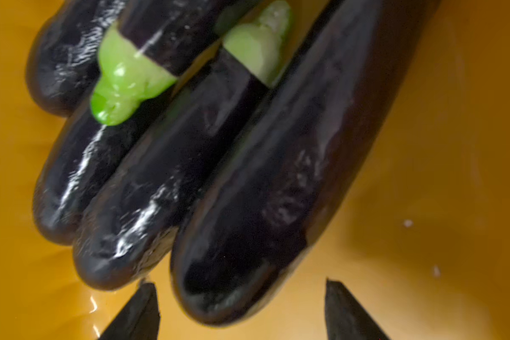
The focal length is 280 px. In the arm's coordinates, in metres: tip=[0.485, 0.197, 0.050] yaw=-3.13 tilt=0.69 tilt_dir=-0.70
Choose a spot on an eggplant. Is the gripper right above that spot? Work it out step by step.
Eggplant: pixel (308, 150)
Where the gripper would land: (235, 301)
Offset right in the image ≈ 0.026 m
Offset up in the image ≈ 0.049 m
Image right, in the arm's axes = (cos(yaw), sin(yaw)) = (cos(-3.13), sin(-3.13)) = (-1.000, -0.012)
Image up, in the arm's axes = (-sin(yaw), cos(yaw)) = (0.012, -1.000)
Move = offset right · image right + offset up · image up = 0.026 · (-1.000, -0.012) + 0.049 · (0.012, -1.000) = (-0.025, -0.049) m
Target = tip + move = (0.485, 0.197) + (-0.025, -0.049) = (0.460, 0.148) m
Distance to move = √((-0.025)² + (-0.049)²) = 0.055 m
Lined up (within 0.02 m)? 0.055 ≥ 0.02, so no
